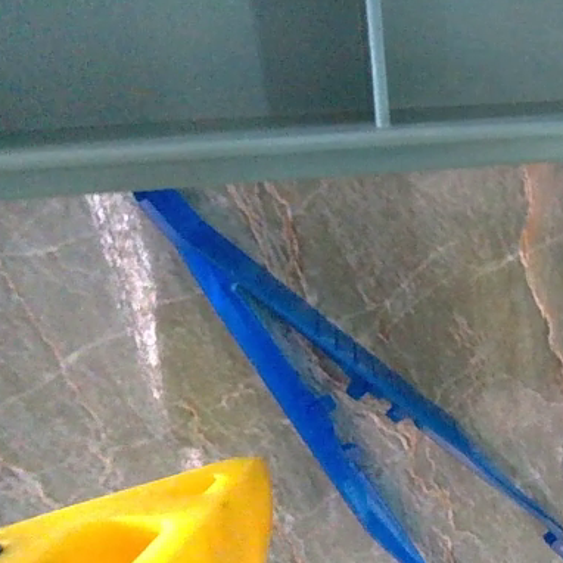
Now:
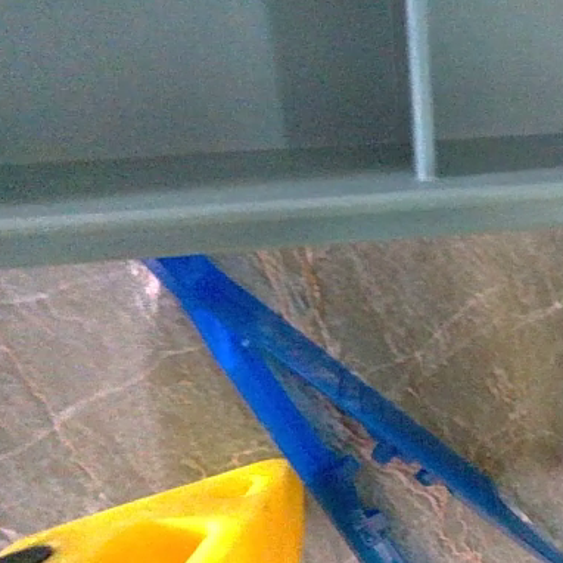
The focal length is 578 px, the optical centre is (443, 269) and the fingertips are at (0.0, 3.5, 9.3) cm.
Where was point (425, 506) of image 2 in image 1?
[397, 446]
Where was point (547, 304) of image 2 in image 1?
[501, 257]
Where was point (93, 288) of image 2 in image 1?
[97, 241]
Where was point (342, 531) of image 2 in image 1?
[323, 467]
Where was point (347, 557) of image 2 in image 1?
[327, 495]
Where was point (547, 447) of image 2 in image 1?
[505, 389]
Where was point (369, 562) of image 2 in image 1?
[349, 502]
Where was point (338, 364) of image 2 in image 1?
[316, 312]
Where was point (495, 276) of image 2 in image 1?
[454, 231]
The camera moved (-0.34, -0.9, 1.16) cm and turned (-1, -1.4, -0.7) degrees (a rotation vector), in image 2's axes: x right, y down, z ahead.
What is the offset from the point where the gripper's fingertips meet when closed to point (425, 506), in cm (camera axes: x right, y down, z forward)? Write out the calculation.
In image 1: (397, 446)
Lens distortion: small
Without the rotation = (397, 446) rotated by (1, 1.4, 0.7) degrees = (409, 434)
Shift in y = 434 - 506 = -72 px
Pixels from centre = 434 - 269 = 165 px
Depth = (focal length * move down - pixels from centre * move ahead) / shift = (578 * (-0.9) - 165 * 1.16) / (-72) = (-520.2 - 191.4) / (-72) = -711.6 / (-72) = 9.9 cm
Right of the camera = (x - centre x) * depth / focal length = (425 - 443) * 9.9 / 578 = -0.3 cm
Down from the camera = (y - centre y) * depth / focal length = (506 - 269) * 9.9 / 578 = 4.1 cm
Offset = (right, down, depth) - fingertips = (-0.3, 4.1, 9.9) - (0.0, 3.5, 9.3) = (-0.3, 0.6, 0.6) cm
Would the fingertips close on that exact spot? yes
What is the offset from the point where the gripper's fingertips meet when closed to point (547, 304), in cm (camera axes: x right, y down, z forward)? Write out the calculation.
In image 1: (501, 257)
Lens distortion: small
Without the rotation = (501, 257) rotated by (1, 1.4, 0.7) degrees = (516, 248)
Shift in y = 248 - 304 = -56 px
Pixels from centre = 248 - 269 = -21 px
Depth = (focal length * move down - pixels from centre * move ahead) / shift = (578 * (-0.9) - (-21) * 1.16) / (-56) = (-520.2 - (-24.36)) / (-56) = -495.84 / (-56) = 8.9 cm
Right of the camera = (x - centre x) * depth / focal length = (547 - 443) * 8.9 / 578 = 1.6 cm
Down from the camera = (y - centre y) * depth / focal length = (304 - 269) * 8.9 / 578 = 0.5 cm
Offset = (right, down, depth) - fingertips = (1.6, 0.5, 8.9) - (0.0, 3.5, 9.3) = (1.6, -3.0, -0.4) cm
Would the fingertips close on that exact spot? no
